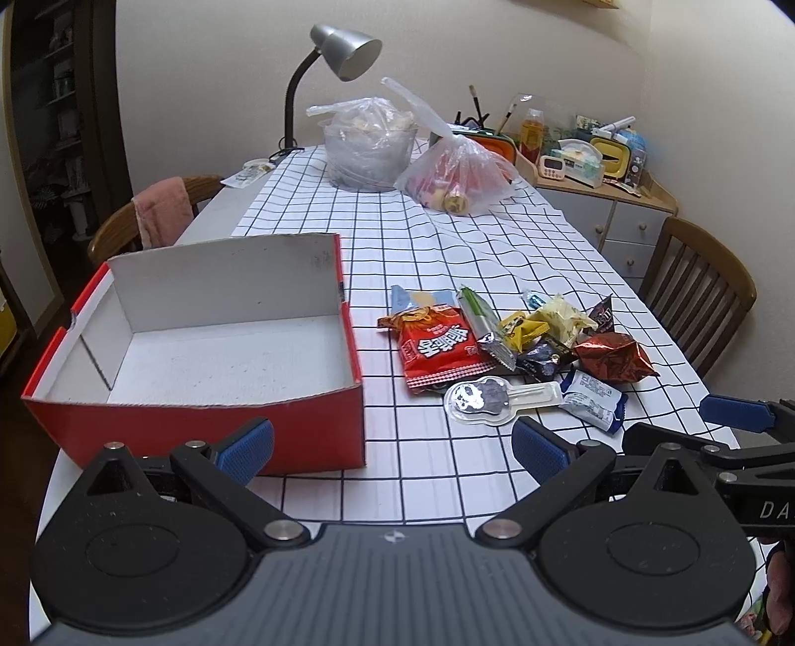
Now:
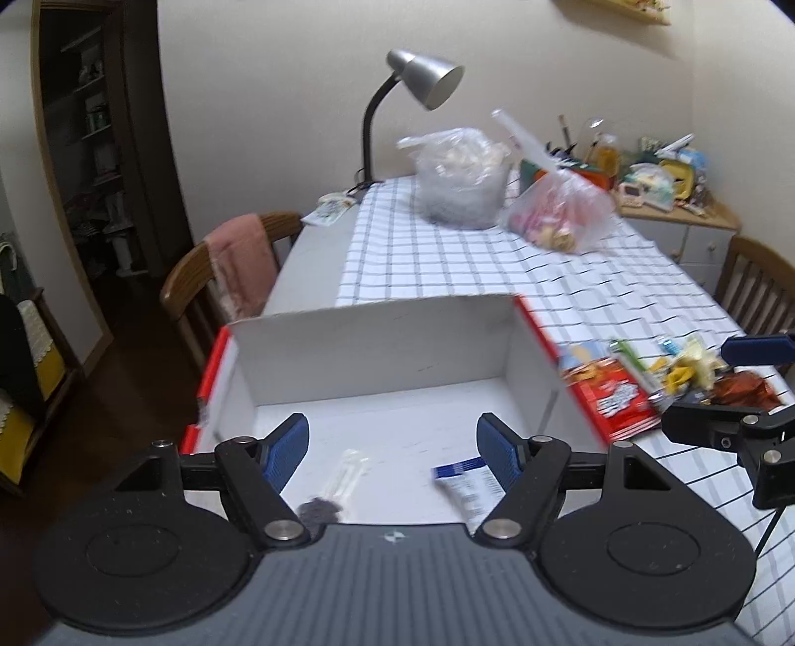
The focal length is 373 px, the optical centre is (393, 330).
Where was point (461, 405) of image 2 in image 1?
[291, 336]
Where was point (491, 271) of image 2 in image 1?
[369, 227]
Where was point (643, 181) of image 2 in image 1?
[568, 155]
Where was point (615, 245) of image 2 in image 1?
[516, 211]
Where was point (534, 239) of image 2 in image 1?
[425, 201]
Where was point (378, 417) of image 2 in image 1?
[220, 342]
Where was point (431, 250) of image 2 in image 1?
[322, 209]
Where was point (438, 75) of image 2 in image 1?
[353, 47]
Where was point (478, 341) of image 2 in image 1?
[306, 278]
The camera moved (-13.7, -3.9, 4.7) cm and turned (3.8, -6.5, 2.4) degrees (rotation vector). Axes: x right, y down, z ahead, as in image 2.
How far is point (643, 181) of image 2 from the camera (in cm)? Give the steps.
Same point in image 1: (568, 155)
Lens distortion: too large to triangulate
Depth by eye ≈ 85.3 cm
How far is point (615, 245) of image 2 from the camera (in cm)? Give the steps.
Same point in image 1: (516, 211)
Lens distortion: too large to triangulate
Depth by eye ≈ 69.1 cm
